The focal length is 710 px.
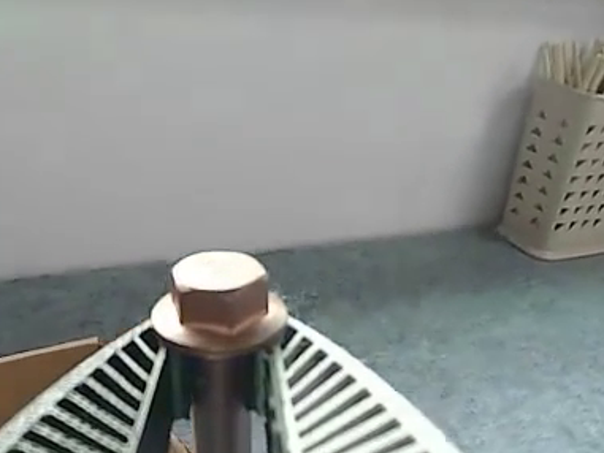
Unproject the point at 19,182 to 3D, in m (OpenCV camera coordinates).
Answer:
(-0.196, -0.030, 0.482)

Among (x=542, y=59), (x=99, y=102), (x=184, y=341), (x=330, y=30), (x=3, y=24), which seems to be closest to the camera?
(x=184, y=341)

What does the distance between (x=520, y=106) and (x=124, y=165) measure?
0.383m

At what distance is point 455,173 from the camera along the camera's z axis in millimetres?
688

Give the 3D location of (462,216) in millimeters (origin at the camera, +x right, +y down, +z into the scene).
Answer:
(156, -10, 718)

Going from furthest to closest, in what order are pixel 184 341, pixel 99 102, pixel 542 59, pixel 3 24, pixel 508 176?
pixel 508 176 > pixel 542 59 > pixel 99 102 > pixel 3 24 > pixel 184 341

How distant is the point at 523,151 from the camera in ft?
2.277

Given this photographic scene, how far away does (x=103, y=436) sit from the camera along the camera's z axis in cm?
9.6

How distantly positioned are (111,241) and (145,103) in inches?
4.36

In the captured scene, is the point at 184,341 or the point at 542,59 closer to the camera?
the point at 184,341

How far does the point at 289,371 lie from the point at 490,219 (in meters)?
0.659

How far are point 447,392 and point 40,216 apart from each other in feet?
0.999

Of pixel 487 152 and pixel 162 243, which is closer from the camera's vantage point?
pixel 162 243

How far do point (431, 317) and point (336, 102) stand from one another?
18.7 centimetres

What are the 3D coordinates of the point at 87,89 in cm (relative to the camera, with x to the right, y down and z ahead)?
(-14.6, -9.4, 47.7)

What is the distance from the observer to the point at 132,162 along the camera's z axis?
0.518 metres

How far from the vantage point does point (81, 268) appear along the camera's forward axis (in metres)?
0.533

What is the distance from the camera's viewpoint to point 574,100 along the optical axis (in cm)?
63.6

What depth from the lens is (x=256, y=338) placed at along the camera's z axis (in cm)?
11.7

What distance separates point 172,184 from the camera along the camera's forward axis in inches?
21.34

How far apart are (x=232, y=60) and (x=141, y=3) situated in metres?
0.081

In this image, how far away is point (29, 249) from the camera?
1.661 feet

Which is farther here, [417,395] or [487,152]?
[487,152]
